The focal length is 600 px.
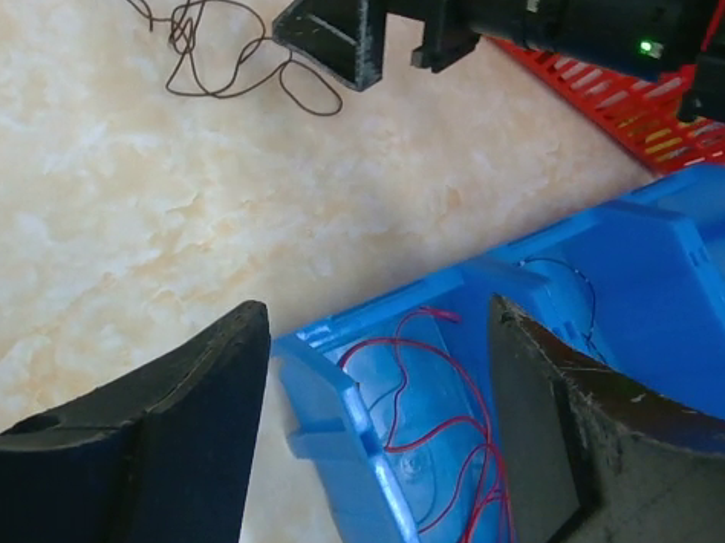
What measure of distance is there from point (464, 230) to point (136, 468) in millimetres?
440

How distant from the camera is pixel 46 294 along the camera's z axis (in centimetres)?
35.4

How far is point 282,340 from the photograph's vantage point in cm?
34.8

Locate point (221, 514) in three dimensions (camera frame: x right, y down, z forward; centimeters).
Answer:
(-2.5, 4.3, 10.7)

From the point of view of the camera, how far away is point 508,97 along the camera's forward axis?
0.555m

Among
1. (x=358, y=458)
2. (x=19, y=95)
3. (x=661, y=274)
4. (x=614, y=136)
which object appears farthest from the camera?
(x=614, y=136)

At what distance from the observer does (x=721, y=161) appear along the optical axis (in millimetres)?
549

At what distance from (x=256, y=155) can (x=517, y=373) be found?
1.154ft

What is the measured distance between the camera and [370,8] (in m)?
0.274

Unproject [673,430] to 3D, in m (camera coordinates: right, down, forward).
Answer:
(0.036, 0.018, 0.070)

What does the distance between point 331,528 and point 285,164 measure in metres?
0.250

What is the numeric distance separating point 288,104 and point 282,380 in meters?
0.208

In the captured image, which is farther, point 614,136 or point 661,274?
point 614,136

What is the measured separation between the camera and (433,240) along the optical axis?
1.567 ft

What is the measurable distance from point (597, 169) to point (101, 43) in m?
0.451

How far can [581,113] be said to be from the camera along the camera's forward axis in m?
0.593

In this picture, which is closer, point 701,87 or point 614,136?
point 701,87

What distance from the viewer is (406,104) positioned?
1.648ft

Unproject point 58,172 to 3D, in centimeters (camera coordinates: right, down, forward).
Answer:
(-19.1, -6.3, 37.3)

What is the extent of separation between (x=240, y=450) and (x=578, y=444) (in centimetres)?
6.7

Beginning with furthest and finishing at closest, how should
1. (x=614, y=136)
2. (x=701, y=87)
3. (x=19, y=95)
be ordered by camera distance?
(x=614, y=136)
(x=19, y=95)
(x=701, y=87)

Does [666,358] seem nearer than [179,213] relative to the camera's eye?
No

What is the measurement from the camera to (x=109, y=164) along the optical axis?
0.388m
